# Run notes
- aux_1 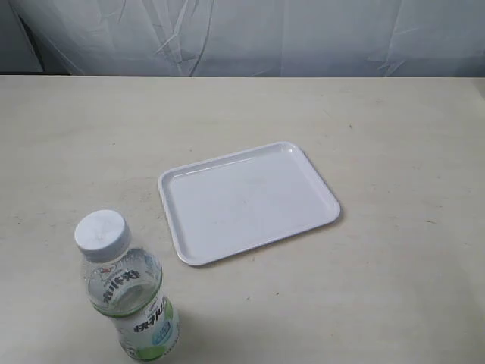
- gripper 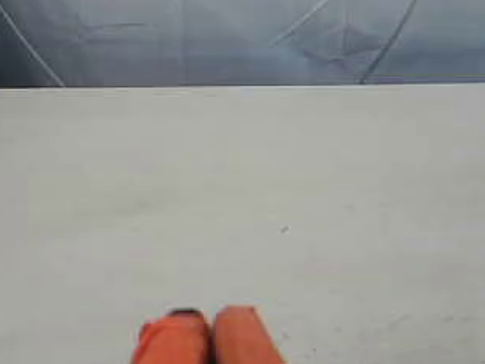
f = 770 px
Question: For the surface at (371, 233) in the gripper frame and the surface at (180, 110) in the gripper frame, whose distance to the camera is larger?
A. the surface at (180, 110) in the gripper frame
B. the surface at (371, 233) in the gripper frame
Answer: A

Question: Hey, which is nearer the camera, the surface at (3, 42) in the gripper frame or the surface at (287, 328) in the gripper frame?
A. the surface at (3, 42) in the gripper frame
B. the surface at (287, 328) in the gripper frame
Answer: B

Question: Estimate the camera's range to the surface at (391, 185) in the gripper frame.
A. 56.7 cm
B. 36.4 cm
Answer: A

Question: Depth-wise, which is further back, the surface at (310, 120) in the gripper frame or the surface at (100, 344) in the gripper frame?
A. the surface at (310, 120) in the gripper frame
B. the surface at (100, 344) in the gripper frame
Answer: A

